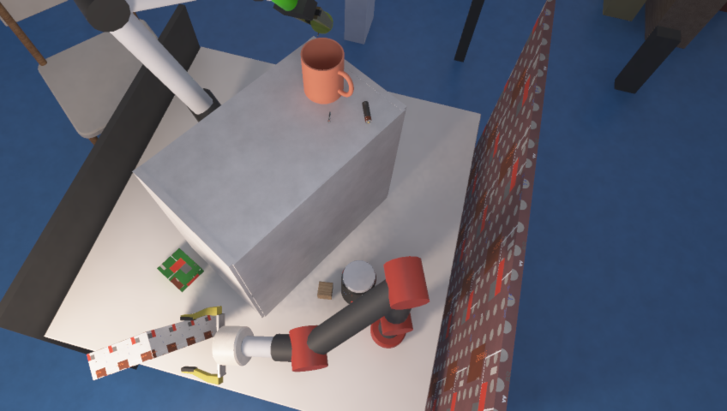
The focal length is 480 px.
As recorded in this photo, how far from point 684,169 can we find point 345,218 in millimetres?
1939

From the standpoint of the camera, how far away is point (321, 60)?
103.6 centimetres

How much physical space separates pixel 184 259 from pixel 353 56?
1595 mm

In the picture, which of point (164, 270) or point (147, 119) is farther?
point (147, 119)

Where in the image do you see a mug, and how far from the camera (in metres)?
(324, 80), 0.971 metres

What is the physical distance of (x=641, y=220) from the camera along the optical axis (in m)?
2.195

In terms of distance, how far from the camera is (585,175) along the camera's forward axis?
2281mm

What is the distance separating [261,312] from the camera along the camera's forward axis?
4.023ft

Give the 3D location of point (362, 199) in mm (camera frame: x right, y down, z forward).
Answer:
(-3, -14, 1246)

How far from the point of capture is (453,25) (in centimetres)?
265.3

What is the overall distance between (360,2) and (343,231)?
1456 millimetres

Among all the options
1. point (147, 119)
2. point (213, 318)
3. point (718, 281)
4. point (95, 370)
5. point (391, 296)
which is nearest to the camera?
point (391, 296)

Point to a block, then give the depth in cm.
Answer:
(325,290), 126.7 cm

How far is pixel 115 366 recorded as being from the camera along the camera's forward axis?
37.54 inches

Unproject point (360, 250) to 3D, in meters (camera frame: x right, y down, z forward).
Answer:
(-0.008, 0.127, 1.359)

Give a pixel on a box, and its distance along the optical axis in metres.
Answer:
[180,270], 1.281 metres

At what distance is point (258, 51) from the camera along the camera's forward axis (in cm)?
250.5

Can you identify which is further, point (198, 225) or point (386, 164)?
point (386, 164)

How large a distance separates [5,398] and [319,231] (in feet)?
4.891

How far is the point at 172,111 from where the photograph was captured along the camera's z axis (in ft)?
5.010
